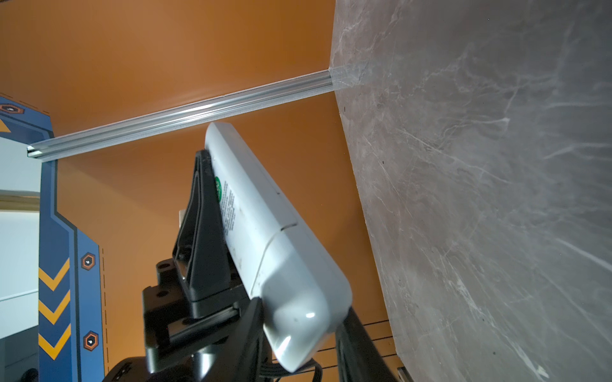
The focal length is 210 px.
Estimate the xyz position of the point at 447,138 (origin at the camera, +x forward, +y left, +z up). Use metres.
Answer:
(0.184, -0.128, 0.038)

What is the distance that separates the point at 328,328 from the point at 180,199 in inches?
25.71

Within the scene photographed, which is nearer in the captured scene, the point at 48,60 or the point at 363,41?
the point at 363,41

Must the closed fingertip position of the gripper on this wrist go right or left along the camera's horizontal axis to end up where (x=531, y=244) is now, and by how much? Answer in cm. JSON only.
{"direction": "right", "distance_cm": 14.1}

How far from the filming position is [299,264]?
79mm

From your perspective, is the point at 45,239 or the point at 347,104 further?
the point at 45,239

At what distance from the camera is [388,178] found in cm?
33.7

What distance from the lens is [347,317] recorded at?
0.253 feet

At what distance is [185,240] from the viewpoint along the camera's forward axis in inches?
5.99

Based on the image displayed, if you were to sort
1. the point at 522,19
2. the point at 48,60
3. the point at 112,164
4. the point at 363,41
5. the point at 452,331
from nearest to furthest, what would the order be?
the point at 522,19
the point at 452,331
the point at 363,41
the point at 48,60
the point at 112,164

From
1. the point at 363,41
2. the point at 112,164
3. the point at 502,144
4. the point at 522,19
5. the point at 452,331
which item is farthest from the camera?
the point at 112,164

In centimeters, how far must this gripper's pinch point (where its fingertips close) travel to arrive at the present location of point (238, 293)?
4.6

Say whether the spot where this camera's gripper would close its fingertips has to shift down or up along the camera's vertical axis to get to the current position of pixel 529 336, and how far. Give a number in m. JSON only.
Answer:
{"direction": "down", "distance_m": 0.044}

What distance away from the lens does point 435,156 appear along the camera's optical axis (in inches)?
8.09

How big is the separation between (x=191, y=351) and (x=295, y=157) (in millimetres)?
525

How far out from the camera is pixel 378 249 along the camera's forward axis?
0.473 metres

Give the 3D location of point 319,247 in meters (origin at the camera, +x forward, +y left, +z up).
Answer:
(0.085, -0.008, -0.023)

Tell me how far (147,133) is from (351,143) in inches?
23.74

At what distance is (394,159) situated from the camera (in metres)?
0.299

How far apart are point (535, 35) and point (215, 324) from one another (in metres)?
0.221

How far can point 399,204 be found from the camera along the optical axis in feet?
1.019

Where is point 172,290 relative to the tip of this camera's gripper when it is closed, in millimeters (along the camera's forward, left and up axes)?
(42, 79, -12)

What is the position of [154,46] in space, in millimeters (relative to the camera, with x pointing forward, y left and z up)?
(441, 296, 266)

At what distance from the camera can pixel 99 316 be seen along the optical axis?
1.938 feet

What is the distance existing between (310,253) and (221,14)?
485mm

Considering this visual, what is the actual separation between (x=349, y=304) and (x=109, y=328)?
808 millimetres

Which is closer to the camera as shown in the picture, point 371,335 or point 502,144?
point 502,144
